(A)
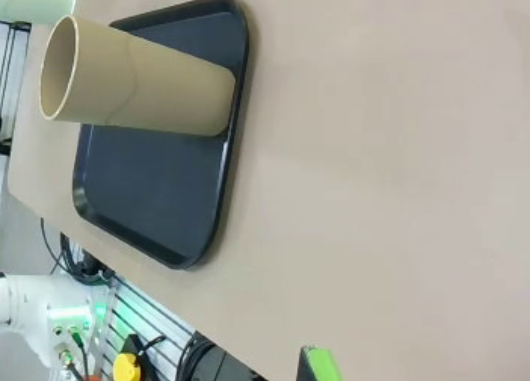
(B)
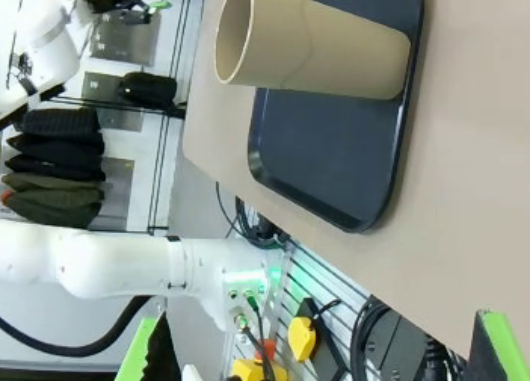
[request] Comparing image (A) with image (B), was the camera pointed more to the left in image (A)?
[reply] no
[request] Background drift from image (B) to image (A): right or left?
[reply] left
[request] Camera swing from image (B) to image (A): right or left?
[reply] right
